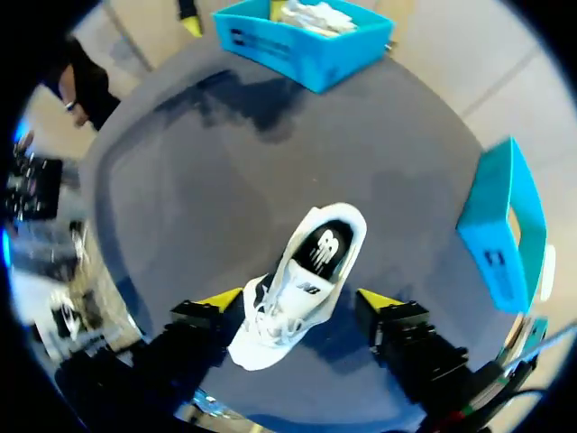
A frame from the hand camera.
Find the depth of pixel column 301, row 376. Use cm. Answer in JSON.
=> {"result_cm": 27.0}
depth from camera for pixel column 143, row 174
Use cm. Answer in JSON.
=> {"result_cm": 30.1}
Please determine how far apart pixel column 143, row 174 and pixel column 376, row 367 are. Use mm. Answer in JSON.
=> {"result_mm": 635}
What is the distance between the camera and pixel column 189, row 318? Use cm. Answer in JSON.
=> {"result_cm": 7.0}
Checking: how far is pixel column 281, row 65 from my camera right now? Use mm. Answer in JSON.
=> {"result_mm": 306}
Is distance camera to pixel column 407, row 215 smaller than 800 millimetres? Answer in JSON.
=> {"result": true}
